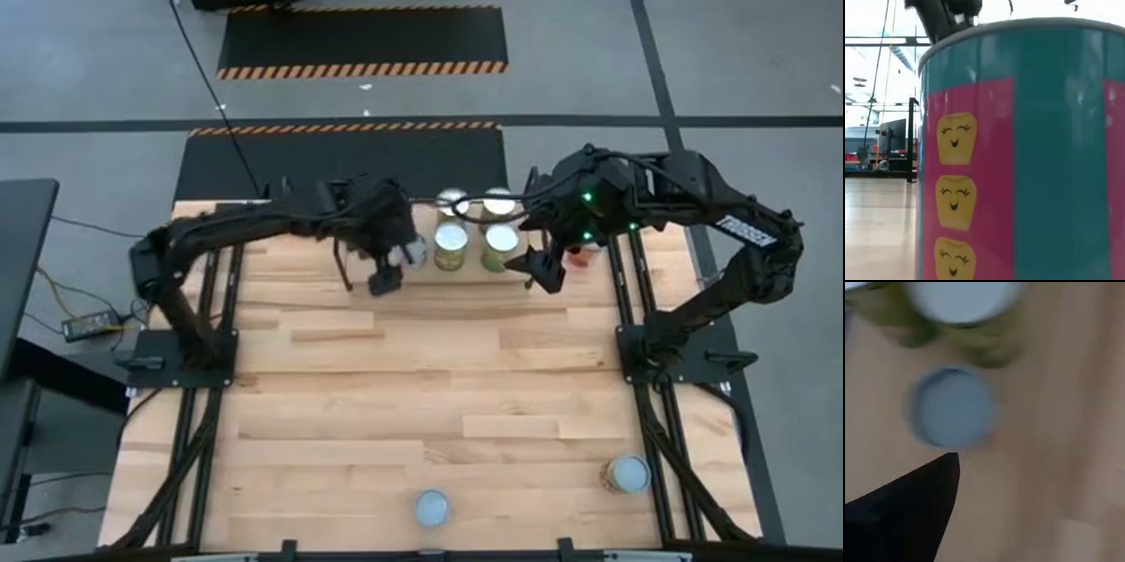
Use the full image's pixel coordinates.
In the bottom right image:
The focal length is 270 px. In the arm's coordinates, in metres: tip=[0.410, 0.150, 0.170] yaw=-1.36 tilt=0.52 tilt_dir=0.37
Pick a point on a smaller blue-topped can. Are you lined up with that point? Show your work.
Smaller blue-topped can: pixel (953, 407)
Where the gripper would land: (1051, 466)
Offset right in the picture ≈ -0.068 m
Offset up in the picture ≈ 0.043 m
Picture right, in the arm's axes = (cos(yaw), sin(yaw)) = (cos(-1.36), sin(-1.36)) = (0.209, -0.978)
Picture up, in the arm's axes = (-sin(yaw), cos(yaw)) = (0.978, 0.209)
Move = offset right · picture right + offset up · picture up = -0.068 · (0.209, -0.978) + 0.043 · (0.978, 0.209) = (0.028, 0.075) m
Target = tip + move = (0.410, 0.150) + (0.028, 0.075) = (0.438, 0.225) m
Length of the move = √(0.028² + 0.075²) = 0.080 m
Lined up (within 0.02 m)? 0.080 ≥ 0.02, so no
